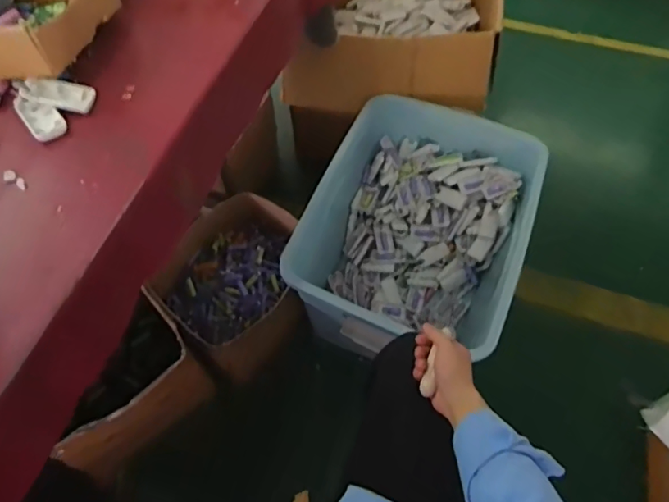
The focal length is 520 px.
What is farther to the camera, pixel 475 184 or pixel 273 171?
pixel 273 171

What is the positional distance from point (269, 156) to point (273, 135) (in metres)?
0.062

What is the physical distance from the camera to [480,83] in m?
1.304

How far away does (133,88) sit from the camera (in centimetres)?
76.9

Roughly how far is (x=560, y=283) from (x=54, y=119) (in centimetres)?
168.5

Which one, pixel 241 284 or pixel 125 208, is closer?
pixel 125 208

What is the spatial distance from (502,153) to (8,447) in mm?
1144

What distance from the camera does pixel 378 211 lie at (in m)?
1.369

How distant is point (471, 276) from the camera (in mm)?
1342

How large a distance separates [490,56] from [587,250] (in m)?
0.852

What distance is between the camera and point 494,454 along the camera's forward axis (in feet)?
1.729

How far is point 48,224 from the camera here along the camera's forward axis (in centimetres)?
64.5

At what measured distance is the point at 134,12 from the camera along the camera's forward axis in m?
0.870

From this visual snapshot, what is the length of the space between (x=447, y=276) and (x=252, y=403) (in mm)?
605

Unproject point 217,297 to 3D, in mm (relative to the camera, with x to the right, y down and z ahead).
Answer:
(-273, 108, 1212)

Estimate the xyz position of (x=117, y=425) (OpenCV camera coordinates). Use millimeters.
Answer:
(-436, 351, 1043)

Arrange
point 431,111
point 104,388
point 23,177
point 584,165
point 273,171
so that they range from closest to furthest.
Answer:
point 23,177 → point 104,388 → point 431,111 → point 273,171 → point 584,165

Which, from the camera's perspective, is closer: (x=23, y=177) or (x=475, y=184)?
(x=23, y=177)

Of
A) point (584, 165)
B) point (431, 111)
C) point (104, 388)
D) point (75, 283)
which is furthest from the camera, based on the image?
point (584, 165)

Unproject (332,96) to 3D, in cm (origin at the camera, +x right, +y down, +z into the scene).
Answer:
(-0.5, -41.0, 137.4)

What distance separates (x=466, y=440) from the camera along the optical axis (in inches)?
22.57

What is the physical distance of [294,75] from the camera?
135.3 cm

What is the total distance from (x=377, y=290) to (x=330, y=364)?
22.3 cm
